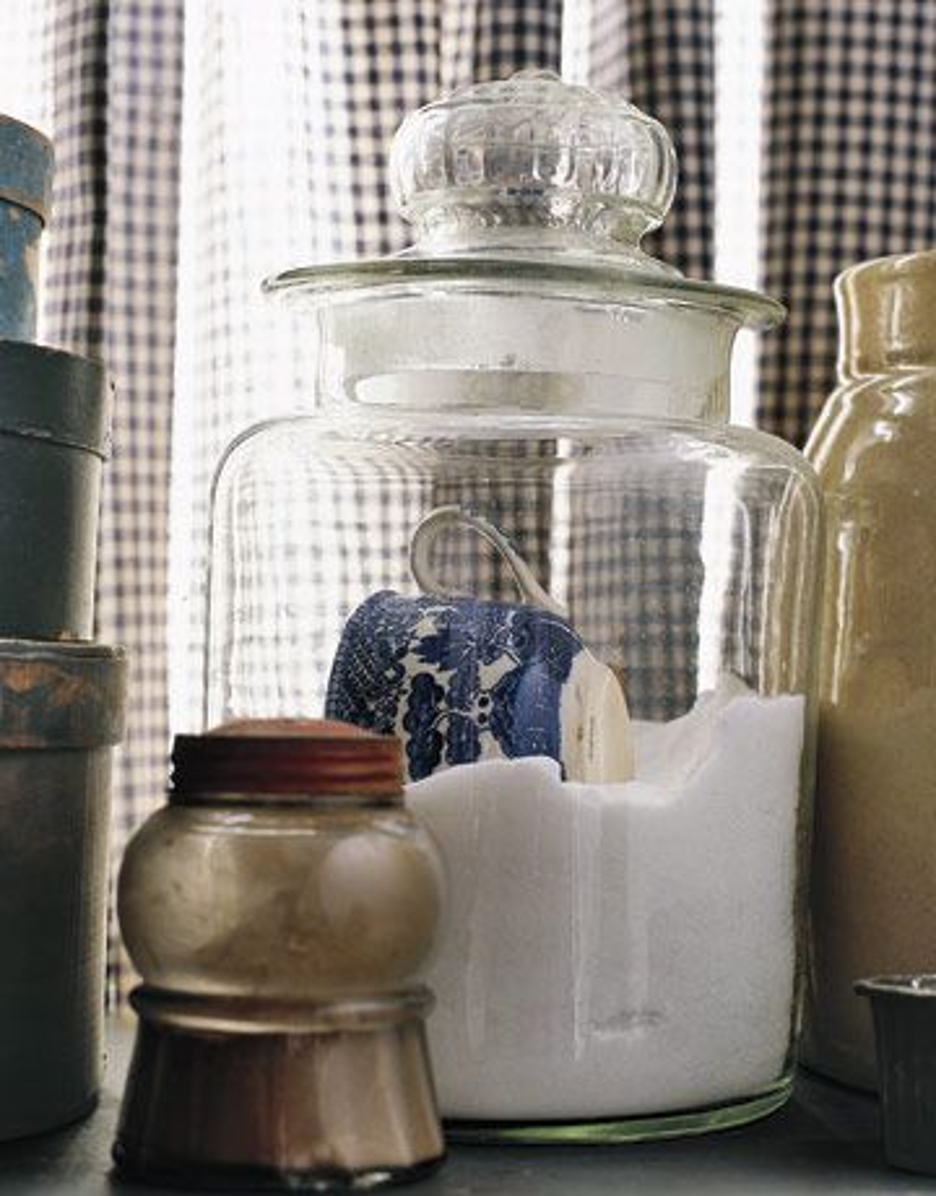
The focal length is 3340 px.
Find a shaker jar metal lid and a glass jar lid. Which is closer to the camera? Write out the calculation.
Shaker jar metal lid: at (284, 763), depth ~ 81.5 cm
Glass jar lid: at (531, 206), depth ~ 95.6 cm
Comparison: 81.5 < 95.6
Closer to the camera: shaker jar metal lid
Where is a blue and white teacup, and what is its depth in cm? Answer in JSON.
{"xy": [479, 682], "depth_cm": 89.5}
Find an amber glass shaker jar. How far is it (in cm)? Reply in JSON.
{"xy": [282, 965], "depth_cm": 80.2}
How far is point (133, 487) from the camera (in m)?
1.235
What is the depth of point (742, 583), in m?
0.945
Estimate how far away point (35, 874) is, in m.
0.889
